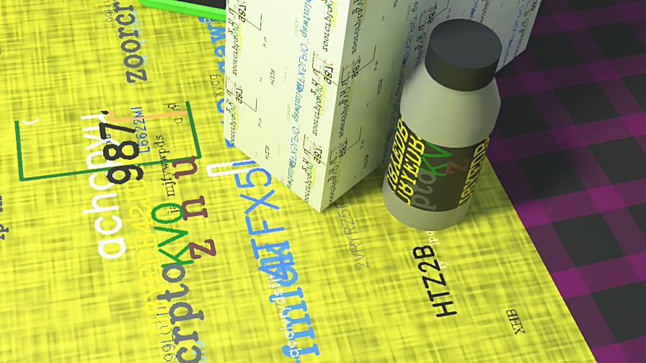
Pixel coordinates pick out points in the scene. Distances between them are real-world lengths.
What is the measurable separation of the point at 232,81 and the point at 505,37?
15.2cm

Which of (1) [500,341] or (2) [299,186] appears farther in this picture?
(2) [299,186]

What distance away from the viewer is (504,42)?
535 mm

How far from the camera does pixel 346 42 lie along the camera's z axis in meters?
0.40

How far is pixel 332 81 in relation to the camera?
416 mm

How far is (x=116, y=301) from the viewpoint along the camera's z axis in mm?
441

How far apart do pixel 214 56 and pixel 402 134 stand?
0.464ft

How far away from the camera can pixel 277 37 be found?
42.6 cm

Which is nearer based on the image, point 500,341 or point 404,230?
point 500,341

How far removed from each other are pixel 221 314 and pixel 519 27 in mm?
226

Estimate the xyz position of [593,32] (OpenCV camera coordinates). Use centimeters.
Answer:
(15.5, -8.6, 58.3)

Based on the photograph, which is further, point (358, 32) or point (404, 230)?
point (404, 230)

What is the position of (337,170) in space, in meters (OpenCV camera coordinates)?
(0.006, -0.005, 0.466)

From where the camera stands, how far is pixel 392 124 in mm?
485

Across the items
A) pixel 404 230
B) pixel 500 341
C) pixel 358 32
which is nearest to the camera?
pixel 358 32

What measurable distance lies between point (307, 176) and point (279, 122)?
2.9 cm

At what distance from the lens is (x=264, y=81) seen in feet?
1.48

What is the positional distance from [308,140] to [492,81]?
3.36 inches

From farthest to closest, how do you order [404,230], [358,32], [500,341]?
[404,230]
[500,341]
[358,32]

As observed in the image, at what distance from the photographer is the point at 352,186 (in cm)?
49.1

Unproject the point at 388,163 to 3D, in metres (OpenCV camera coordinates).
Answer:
(0.031, -0.009, 0.475)

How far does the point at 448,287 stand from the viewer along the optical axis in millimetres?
461

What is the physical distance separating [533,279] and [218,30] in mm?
219
